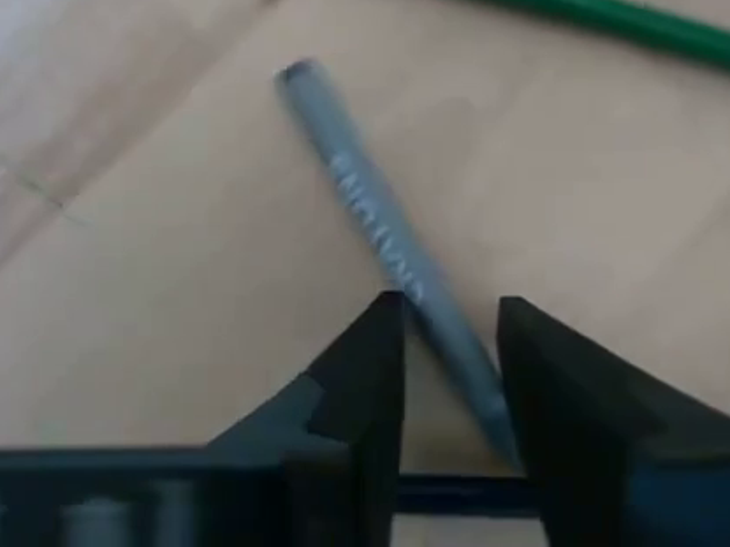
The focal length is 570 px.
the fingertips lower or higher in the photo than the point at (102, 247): Lower
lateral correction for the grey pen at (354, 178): Left by 0.7 inches
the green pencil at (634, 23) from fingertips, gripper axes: Right by 1.2 inches; up by 2.2 inches; forward by 0.5 inches
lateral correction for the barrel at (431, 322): Left by 0.2 inches
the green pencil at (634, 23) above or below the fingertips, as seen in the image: Above
